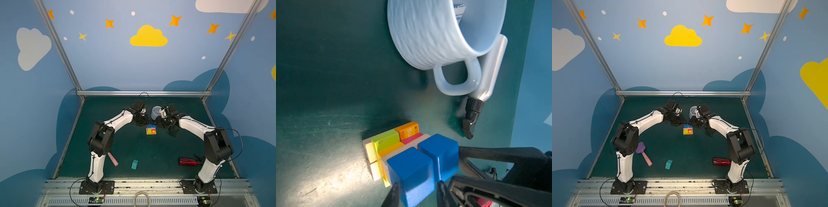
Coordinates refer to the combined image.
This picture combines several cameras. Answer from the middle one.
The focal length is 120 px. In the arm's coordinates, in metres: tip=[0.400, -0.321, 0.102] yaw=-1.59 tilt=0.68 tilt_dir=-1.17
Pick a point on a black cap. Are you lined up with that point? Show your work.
Black cap: pixel (474, 105)
Going straight down, the gripper lands at: (412, 183)
Gap right in the picture ~ 0.173 m
Gap up in the picture ~ 0.041 m
Picture right, in the arm's axes = (cos(yaw), sin(yaw)) = (cos(-1.59), sin(-1.59)) = (-0.019, -1.000)
Picture up, in the arm's axes = (-sin(yaw), cos(yaw)) = (1.000, -0.019)
Move = gap right * picture right + gap up * picture up = 0.173 * (-0.019, -1.000) + 0.041 * (1.000, -0.019) = (0.038, -0.174) m
Goal = tip + move = (0.400, -0.321) + (0.038, -0.174) = (0.438, -0.495) m
Distance to move = sqrt(0.038**2 + (-0.174)**2) = 0.178 m
Lined up (within 0.02 m)? 0.178 >= 0.02, so no
